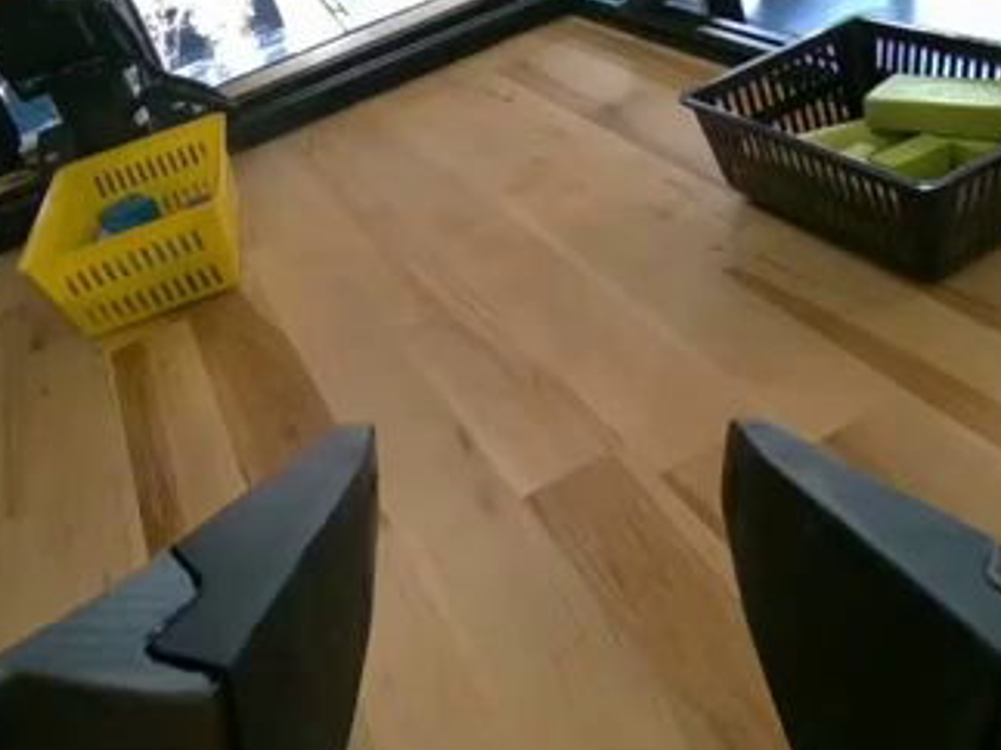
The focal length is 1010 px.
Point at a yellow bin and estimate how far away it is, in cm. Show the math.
Location: (116, 277)
Endpoints: (24, 271), (234, 195)
Span in pixels = sqrt((234 - 24)**2 + (271 - 195)**2) = 223 px
Physical span ~ 11.3 cm
Depth = focal length * physical span / span in pixels = 1010 * 11.3 / 223 = 51.2 cm
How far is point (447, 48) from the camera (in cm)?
80.0
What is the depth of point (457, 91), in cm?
74.3
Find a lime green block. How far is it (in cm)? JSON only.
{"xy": [956, 106], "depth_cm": 41.8}
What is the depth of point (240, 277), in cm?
57.4
